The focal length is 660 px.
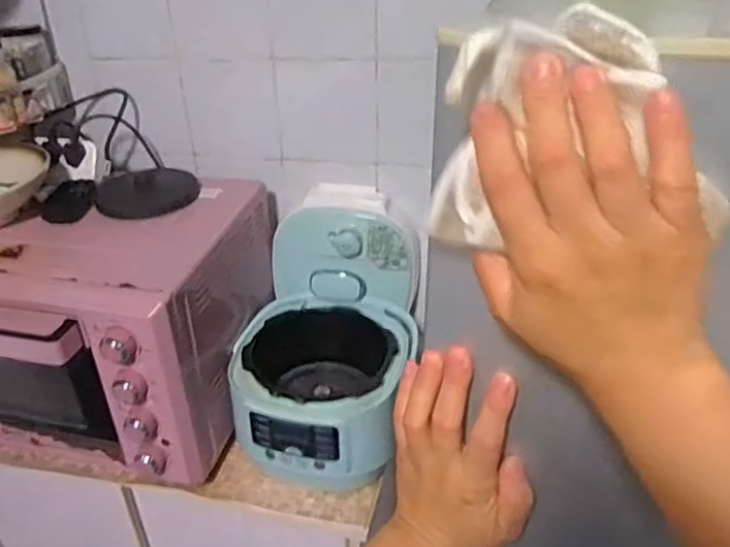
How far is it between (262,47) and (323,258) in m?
0.32

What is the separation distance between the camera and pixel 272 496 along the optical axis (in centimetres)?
89.2

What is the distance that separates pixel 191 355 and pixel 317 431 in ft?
0.61

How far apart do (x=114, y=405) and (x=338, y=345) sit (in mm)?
344

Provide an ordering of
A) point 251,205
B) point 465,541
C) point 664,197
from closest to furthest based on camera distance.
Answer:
point 664,197, point 465,541, point 251,205

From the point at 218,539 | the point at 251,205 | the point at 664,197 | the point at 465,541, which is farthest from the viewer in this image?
the point at 218,539

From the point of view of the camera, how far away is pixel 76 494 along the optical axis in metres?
1.13

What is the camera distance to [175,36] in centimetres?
95.1

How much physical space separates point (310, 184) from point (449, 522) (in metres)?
0.68

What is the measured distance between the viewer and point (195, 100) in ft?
3.24

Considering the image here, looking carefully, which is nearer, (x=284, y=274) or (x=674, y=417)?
(x=674, y=417)

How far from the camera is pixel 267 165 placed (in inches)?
40.21

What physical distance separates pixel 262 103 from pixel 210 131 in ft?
0.32

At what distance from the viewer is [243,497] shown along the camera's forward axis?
0.90 m

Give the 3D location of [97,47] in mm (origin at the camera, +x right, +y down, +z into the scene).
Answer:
(-403, -340, 964)

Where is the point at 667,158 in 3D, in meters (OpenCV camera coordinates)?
(0.120, -0.046, 0.281)

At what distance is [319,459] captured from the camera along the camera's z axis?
32.96 inches

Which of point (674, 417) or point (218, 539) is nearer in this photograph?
point (674, 417)

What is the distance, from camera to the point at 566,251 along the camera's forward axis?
291 mm

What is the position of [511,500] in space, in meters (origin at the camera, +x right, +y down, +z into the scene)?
(0.090, 0.141, 0.414)

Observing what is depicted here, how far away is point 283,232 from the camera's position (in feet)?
3.36

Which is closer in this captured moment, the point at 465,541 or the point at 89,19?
the point at 465,541

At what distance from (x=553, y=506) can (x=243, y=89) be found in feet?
2.63
